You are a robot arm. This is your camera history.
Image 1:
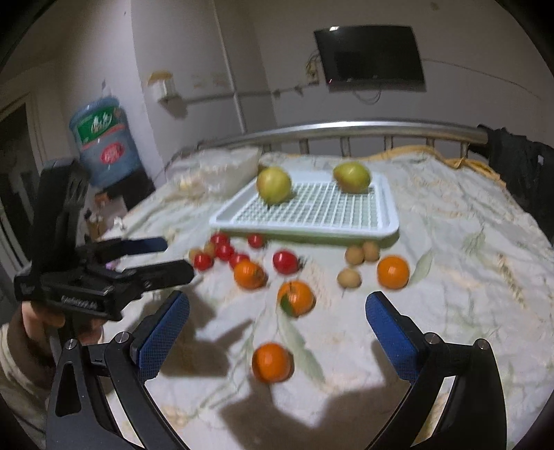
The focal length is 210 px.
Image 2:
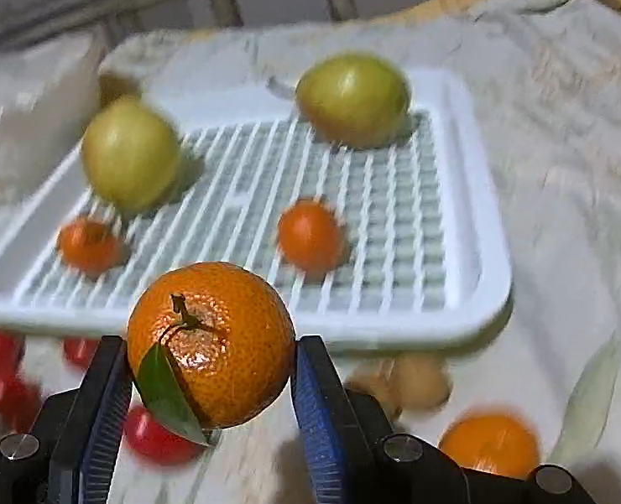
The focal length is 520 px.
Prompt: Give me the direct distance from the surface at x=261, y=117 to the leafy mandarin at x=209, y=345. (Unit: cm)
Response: About 33.9 centimeters.

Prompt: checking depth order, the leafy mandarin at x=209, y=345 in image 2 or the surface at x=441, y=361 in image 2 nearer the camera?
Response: The leafy mandarin at x=209, y=345 in image 2.

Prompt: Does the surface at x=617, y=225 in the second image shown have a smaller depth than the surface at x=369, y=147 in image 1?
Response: Yes.

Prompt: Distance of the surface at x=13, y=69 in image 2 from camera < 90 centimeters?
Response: Yes.

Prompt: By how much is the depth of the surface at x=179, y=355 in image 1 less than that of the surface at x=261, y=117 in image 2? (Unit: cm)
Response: 23.0 centimeters.

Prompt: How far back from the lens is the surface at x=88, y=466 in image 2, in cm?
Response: About 7.3 centimeters.

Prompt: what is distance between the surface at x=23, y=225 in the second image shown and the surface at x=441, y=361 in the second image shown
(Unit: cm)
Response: About 28.8 centimeters.

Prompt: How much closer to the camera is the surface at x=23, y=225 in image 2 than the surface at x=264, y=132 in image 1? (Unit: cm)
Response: 35.7 centimeters.

